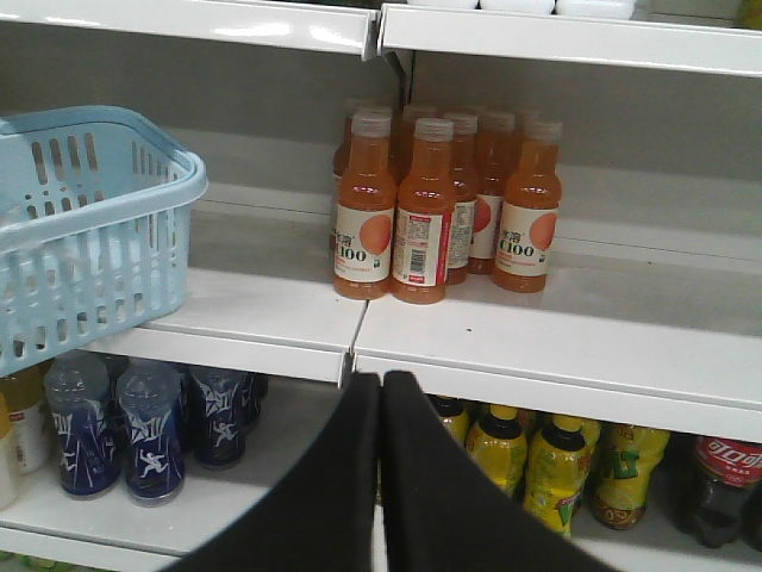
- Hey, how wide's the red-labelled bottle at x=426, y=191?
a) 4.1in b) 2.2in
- b) 2.2in
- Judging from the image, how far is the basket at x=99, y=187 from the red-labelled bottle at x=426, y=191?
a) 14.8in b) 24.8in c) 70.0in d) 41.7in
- a) 14.8in
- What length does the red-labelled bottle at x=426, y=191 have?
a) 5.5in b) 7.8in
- b) 7.8in
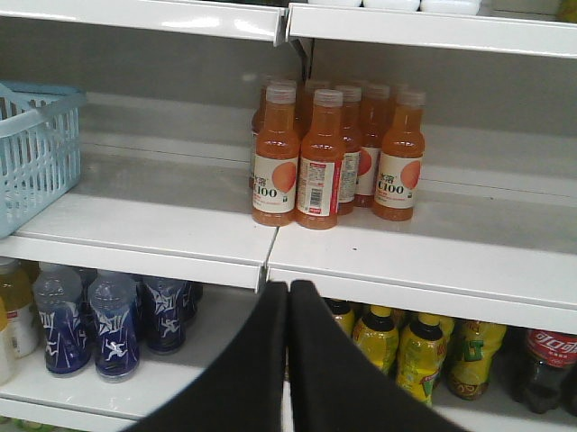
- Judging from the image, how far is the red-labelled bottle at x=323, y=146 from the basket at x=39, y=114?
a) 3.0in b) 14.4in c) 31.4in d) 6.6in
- b) 14.4in
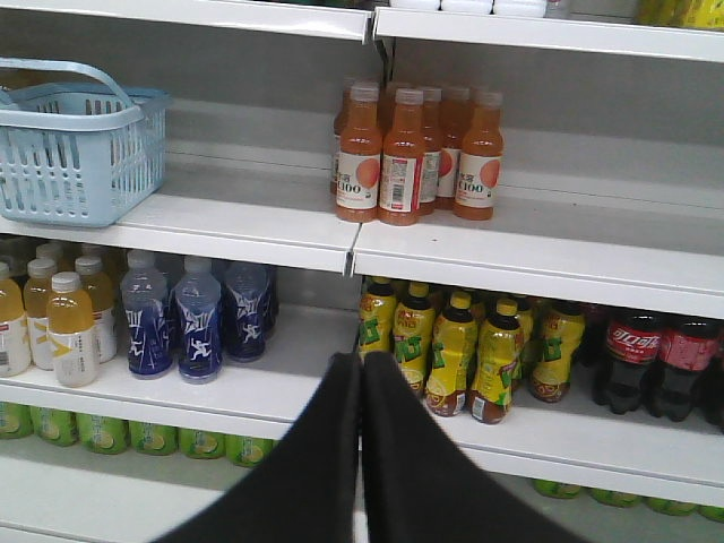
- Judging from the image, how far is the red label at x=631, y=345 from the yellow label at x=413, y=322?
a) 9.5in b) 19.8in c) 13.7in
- c) 13.7in
